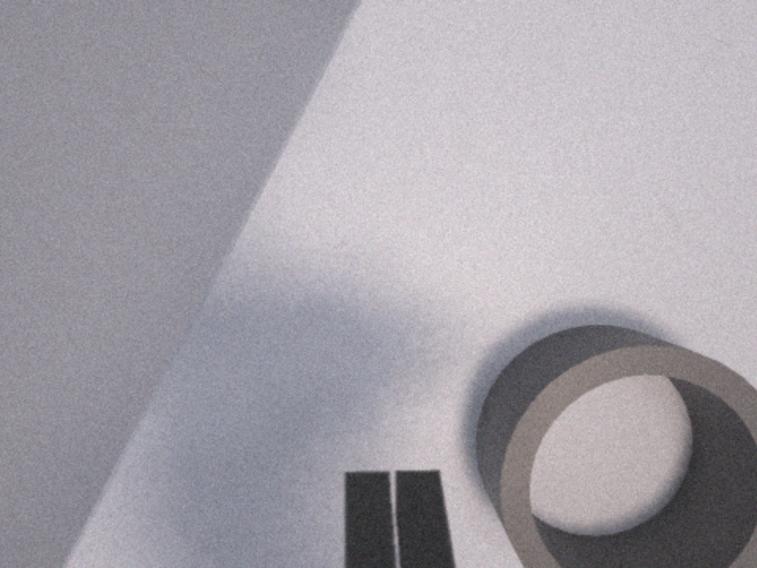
Which way should I jog the tool to line it up with the roll of tape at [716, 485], left or right? Answer in a sentence. Relative to my fingers, the roll of tape is on my right.
Which way should the end effector shift to line up with the spot at [134, 463], left or right? Answer in a sentence. To reach the spot at [134, 463], the hand has to go left.
Tell me how to nudge the arm so it's aiming right at the spot at [480, 90]. Answer in a sentence. For the TCP to aim directly at the spot at [480, 90], the required in-plane correction is 43 mm right and 32 mm up.
How big is the gap between the gripper tips and the spot at [694, 286]? Answer in a sentence. The gap between the jaw tips and the spot at [694, 286] is about 189 mm.
What's the approach distance from the fingertips to the roll of tape? Answer in a sentence. The approach depth from the fingertips to the roll of tape is about 86 mm.
how far do I still have to push forward to be even with the spot at [480, 90]
Answer in a sentence. In the gripper's forward direction, the gap from the tips to the spot at [480, 90] measures 170 mm.
What forward advance puts the fingertips level with the spot at [134, 463]? Answer in a sentence. Only counting the approach direction, the spot at [134, 463] is forward of the fingertip plane by 109 mm.
